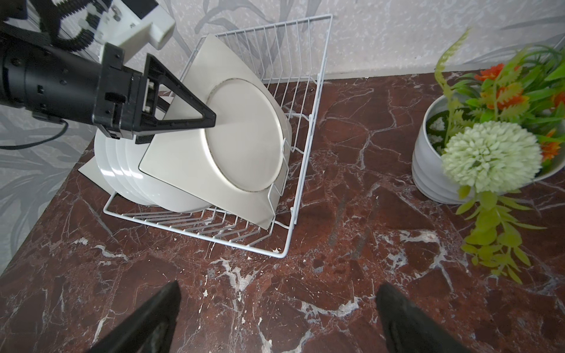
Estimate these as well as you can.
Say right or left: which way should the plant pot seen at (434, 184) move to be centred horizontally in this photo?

left

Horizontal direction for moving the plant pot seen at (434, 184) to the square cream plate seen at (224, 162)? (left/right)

left

